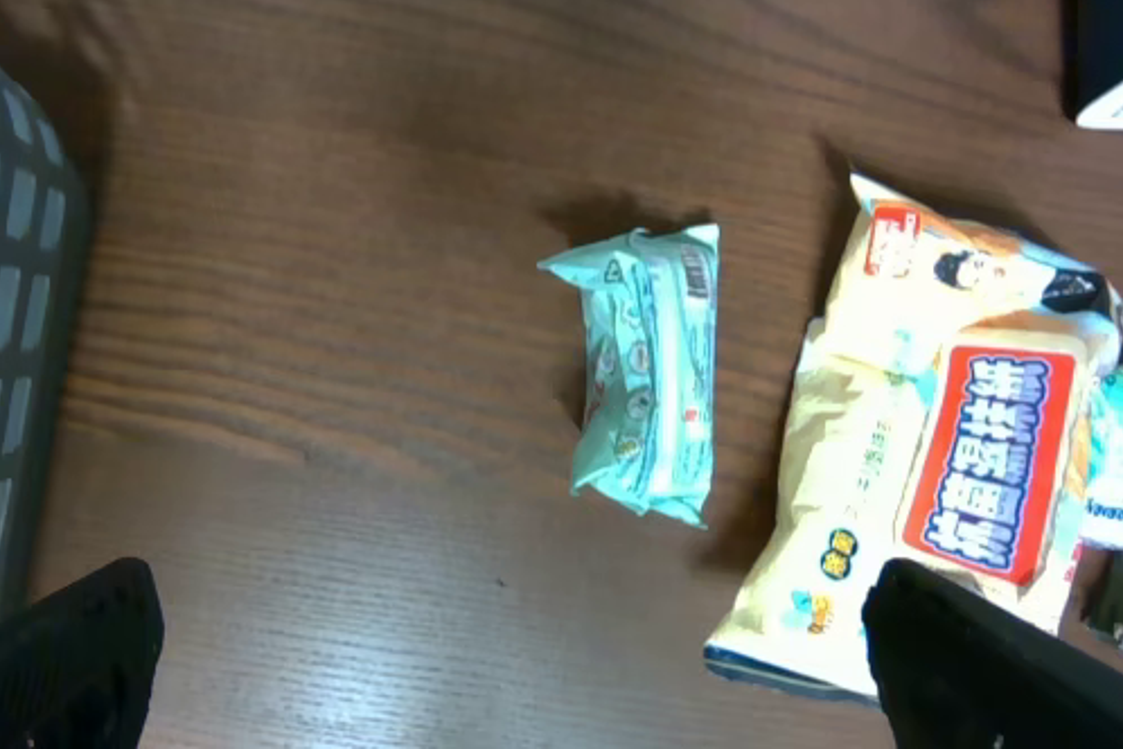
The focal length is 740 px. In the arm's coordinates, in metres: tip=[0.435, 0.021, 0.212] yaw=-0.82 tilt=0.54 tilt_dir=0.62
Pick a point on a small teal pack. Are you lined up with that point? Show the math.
Small teal pack: pixel (643, 276)
Where the gripper would land: (463, 464)
Gap right in the picture: about 0.067 m
Gap up in the picture: about 0.076 m
Picture right, in the arm's axes = (cos(yaw), sin(yaw)) = (cos(-0.82), sin(-0.82)) = (0.682, -0.731)
Picture up, in the arm's axes = (-sin(yaw), cos(yaw)) = (0.731, 0.682)
Move = gap right * picture right + gap up * picture up = 0.067 * (0.682, -0.731) + 0.076 * (0.731, 0.682) = (0.101, 0.003) m
New position = tip + move = (0.435, 0.021) + (0.101, 0.003) = (0.536, 0.024) m
Length of the move = sqrt(0.101^2 + 0.003^2) = 0.101 m
Lined up (within 0.02 m)? 0.101 >= 0.02, so no
